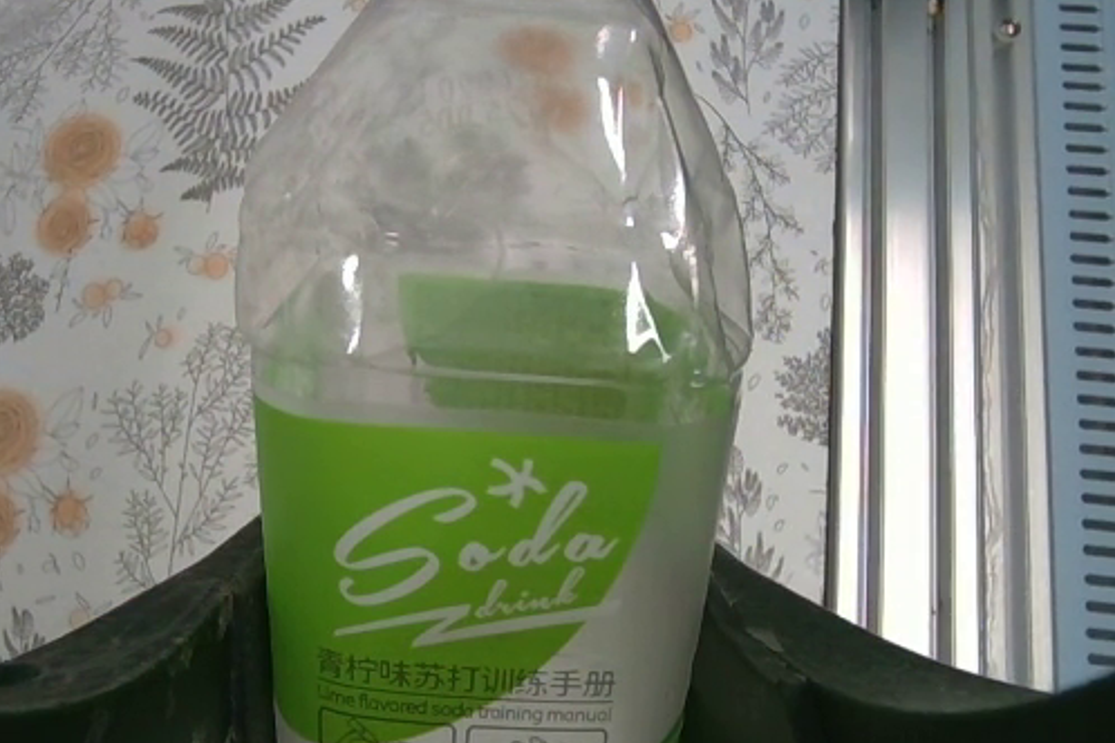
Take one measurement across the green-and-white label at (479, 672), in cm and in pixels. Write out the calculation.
Actual size ≈ 4.6 cm
Opposite edges: (276, 668), (686, 678)
Apparent size = sqrt((686 - 276)^2 + (678 - 668)^2) = 410 px
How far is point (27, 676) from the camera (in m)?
0.07
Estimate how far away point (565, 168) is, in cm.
8.5
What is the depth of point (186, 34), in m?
0.45
